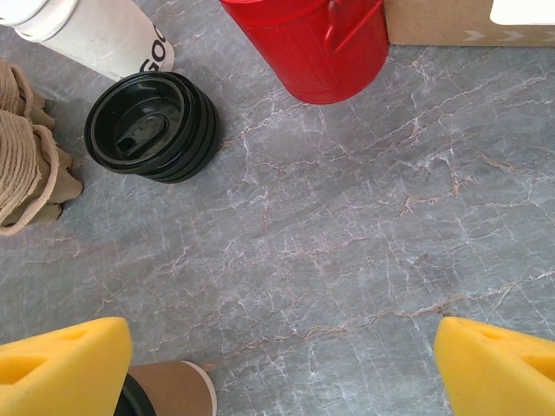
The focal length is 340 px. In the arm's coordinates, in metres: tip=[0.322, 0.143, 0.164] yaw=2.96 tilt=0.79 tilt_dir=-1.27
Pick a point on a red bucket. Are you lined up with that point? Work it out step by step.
Red bucket: pixel (326, 47)
Going straight down, the gripper lands at: (377, 303)
Offset right in the image ≈ -0.007 m
Offset up in the image ≈ 0.148 m
Image right, in the arm's axes = (cos(yaw), sin(yaw)) = (cos(2.96), sin(2.96)) = (-0.984, 0.181)
Image up, in the arm's axes = (-sin(yaw), cos(yaw)) = (-0.181, -0.984)
Move = offset right * image right + offset up * image up = -0.007 * (-0.984, 0.181) + 0.148 * (-0.181, -0.984) = (-0.020, -0.147) m
Target = tip + move = (0.322, 0.143) + (-0.020, -0.147) = (0.302, -0.004) m
Distance to move = sqrt((-0.020)^2 + (-0.147)^2) = 0.148 m
Lined up (within 0.02 m)? 0.148 >= 0.02, so no
